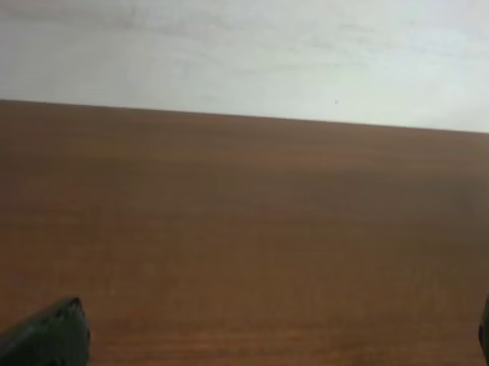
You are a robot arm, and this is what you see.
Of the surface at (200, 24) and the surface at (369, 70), the surface at (200, 24) is higher.
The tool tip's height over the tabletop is 17.2 centimetres.
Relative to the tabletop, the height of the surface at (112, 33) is 10.8 centimetres.
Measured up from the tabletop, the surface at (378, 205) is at 0.0 centimetres.
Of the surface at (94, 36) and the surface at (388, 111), the surface at (94, 36) is higher.
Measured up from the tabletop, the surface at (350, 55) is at 10.7 centimetres.
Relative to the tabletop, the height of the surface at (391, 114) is 2.0 centimetres.
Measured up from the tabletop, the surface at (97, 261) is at 0.0 centimetres.
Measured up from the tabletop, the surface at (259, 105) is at 2.0 centimetres.
